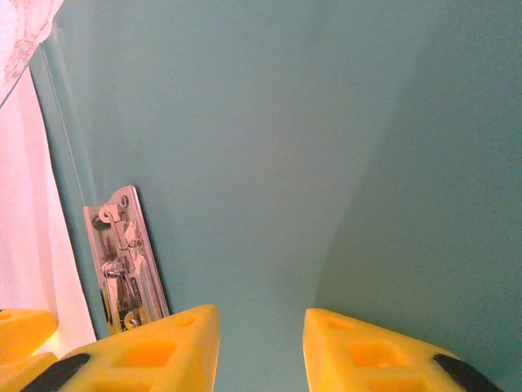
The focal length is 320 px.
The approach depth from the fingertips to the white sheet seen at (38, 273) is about 11.3 cm.
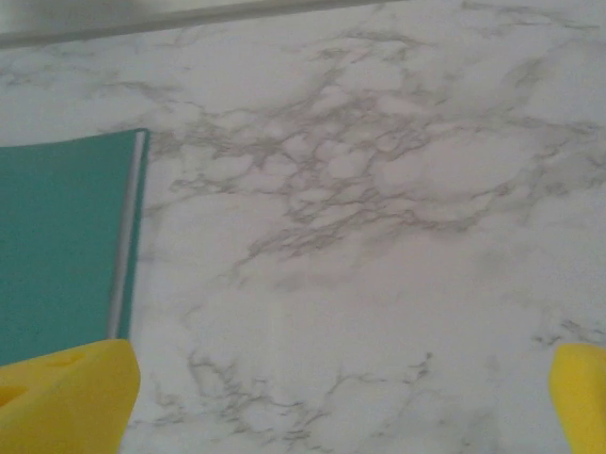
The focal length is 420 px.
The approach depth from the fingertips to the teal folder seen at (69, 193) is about 22.9 cm.
